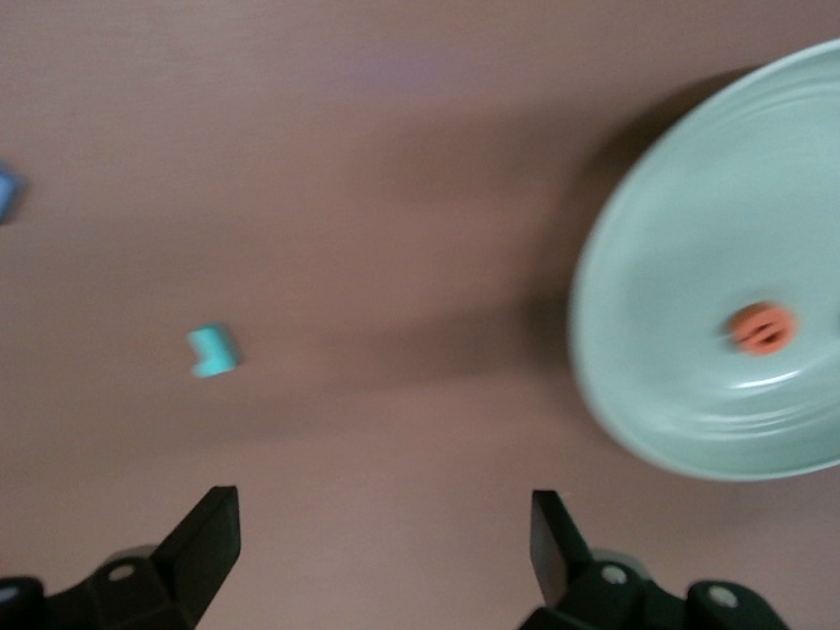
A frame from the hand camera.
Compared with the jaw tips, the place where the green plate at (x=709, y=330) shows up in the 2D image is higher.
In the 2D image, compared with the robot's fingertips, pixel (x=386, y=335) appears higher.
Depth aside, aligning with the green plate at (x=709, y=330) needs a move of 15 cm to the right and 4 cm up.
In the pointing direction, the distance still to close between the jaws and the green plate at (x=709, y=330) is 8 cm.
